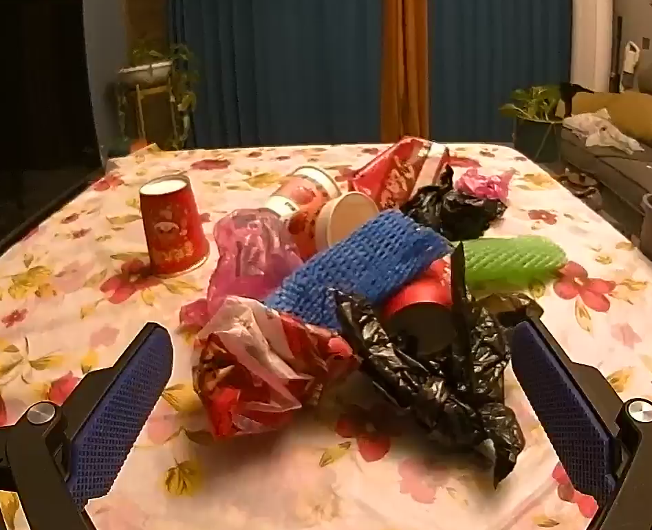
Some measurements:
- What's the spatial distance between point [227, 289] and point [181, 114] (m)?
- ~2.10 m
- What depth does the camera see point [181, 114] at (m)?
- ~2.08 m
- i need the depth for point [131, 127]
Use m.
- ~2.00 m
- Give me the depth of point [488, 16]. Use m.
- ~2.60 m
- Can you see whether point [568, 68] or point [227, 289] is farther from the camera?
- point [568, 68]
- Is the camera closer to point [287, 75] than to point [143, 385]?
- no
